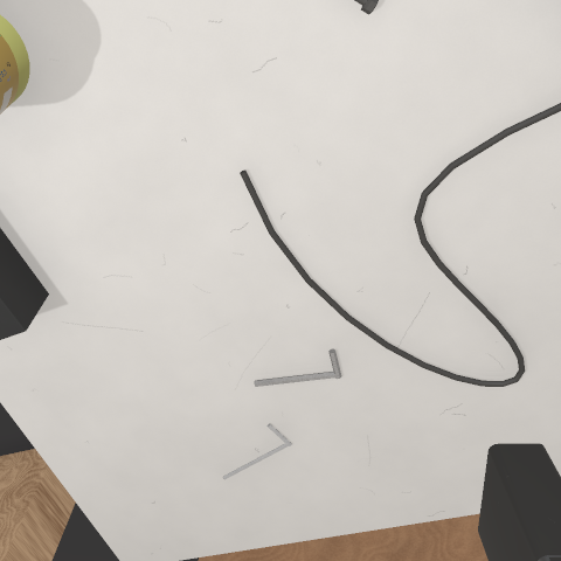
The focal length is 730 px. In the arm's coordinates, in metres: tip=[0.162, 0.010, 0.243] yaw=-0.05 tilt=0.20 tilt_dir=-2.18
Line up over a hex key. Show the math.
Hex key: at (305, 376)
Going straight down, the gripper lands at: (317, 3)
Error right in the picture ≈ -0.002 m
Error up in the picture ≈ -0.231 m
Picture right, in the arm's axes = (cos(yaw), sin(yaw)) = (cos(-0.05), sin(-0.05)) = (0.999, -0.050)
Picture up, in the arm's axes = (-sin(yaw), cos(yaw)) = (0.050, 0.999)
Move = error right × picture right + error up × picture up = -0.002 × (0.999, -0.050) + (-0.231) × (0.050, 0.999) = (-0.014, -0.231) m
New position = tip + move = (0.162, 0.010) + (-0.014, -0.231) = (0.148, -0.221) m
Distance to move = √((-0.014)² + (-0.231)²) = 0.231 m
Already lined up (within 0.02 m)? 0.231 ≥ 0.02, so no
